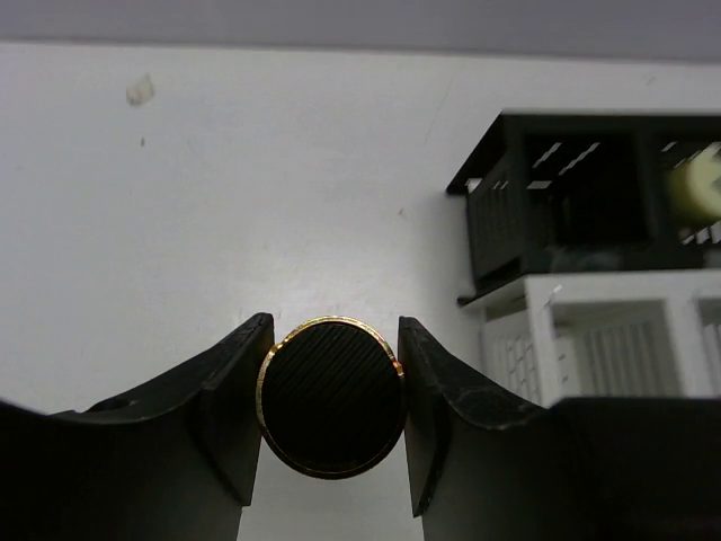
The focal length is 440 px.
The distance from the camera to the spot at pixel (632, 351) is 29 cm.
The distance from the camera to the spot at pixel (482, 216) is 35 cm.
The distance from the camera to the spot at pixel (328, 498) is 34 cm.
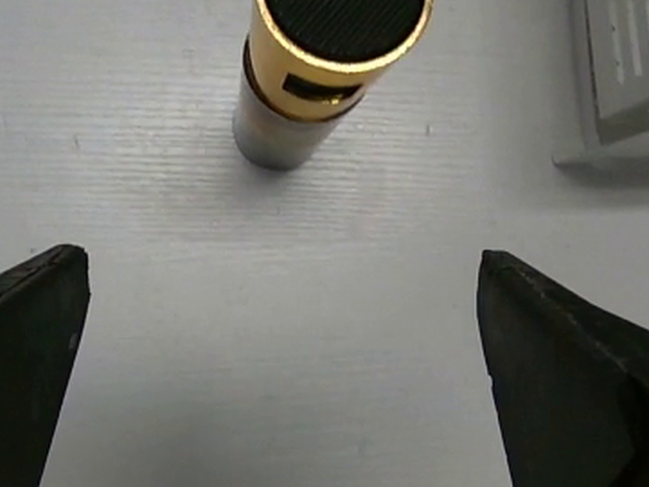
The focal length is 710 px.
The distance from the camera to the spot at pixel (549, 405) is 11 cm.
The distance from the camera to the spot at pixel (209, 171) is 32 cm.
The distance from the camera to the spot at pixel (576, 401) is 10 cm.
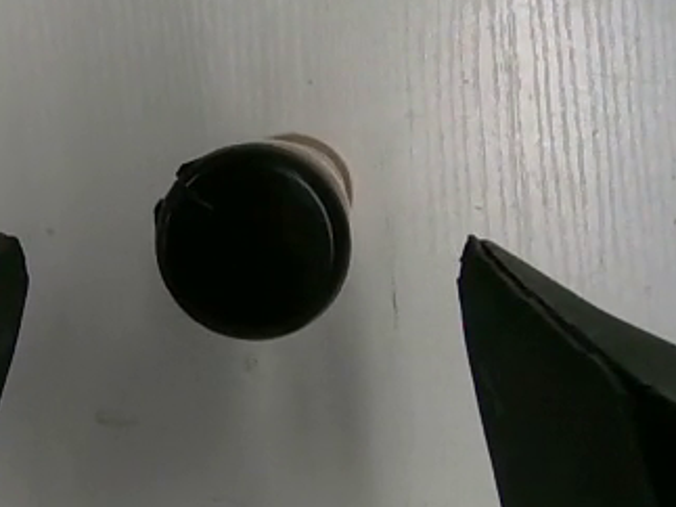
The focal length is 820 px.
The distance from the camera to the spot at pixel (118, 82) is 26 cm.
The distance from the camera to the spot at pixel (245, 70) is 26 cm.
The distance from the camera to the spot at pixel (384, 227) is 27 cm.
